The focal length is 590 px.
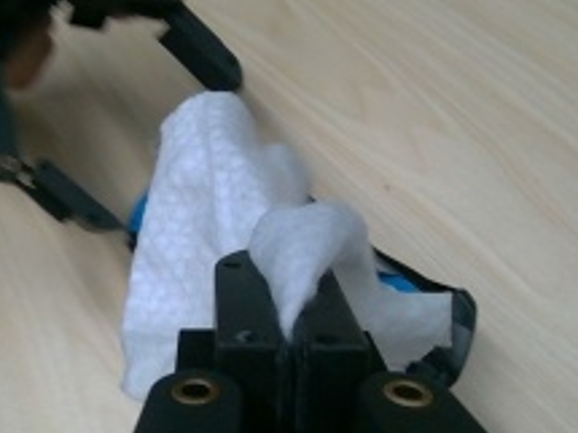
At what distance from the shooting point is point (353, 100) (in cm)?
29.4

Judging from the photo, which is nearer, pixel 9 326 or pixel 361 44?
pixel 9 326

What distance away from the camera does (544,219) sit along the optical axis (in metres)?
0.25

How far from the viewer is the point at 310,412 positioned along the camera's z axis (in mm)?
73

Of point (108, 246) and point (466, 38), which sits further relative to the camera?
point (466, 38)

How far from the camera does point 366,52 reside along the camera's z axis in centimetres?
31.2

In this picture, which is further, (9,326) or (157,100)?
(157,100)

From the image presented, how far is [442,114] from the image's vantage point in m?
0.28

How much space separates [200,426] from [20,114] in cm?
30.3

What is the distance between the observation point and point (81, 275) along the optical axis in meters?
0.25

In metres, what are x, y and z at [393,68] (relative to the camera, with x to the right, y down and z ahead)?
(0.050, -0.073, 0.303)

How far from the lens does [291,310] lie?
0.08 m

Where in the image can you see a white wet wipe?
(232,219)

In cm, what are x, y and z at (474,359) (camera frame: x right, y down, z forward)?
(6.5, 5.1, 21.7)

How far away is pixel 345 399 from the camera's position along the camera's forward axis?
0.239 ft

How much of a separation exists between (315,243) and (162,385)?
38mm

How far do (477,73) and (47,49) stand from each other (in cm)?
19.7

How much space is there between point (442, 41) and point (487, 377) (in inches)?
6.82
